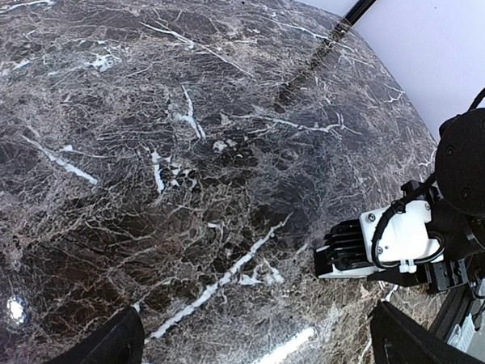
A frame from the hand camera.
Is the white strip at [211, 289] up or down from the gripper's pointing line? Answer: Down
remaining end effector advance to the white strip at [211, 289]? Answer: 3.5 in
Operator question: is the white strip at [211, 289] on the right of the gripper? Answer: Nope
